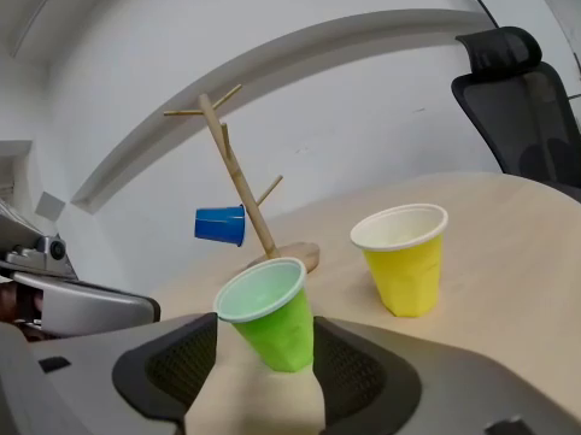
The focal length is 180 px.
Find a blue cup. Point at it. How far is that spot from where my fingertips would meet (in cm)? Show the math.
Where the fingertips would meet: at (254, 308), depth ≈ 10.7 cm
Blue cup: at (215, 223), depth ≈ 27.0 cm
Ahead = object depth − fingertip depth = 27.0 − 10.7 = 16.3 cm
Right of the fingertips ≈ -7.0 cm
Down from the fingertips ≈ -5.2 cm
Total distance = √(ahead² + right² + down²) = √(16.3² + (-7.0)² + (-5.2)²) = 18.5 cm
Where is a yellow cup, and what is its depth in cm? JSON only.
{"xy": [414, 289], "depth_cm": 10.7}
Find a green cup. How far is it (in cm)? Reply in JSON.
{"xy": [260, 313], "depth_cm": 9.8}
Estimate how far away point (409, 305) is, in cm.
11.4
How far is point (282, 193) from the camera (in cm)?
88.0
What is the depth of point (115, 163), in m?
0.949
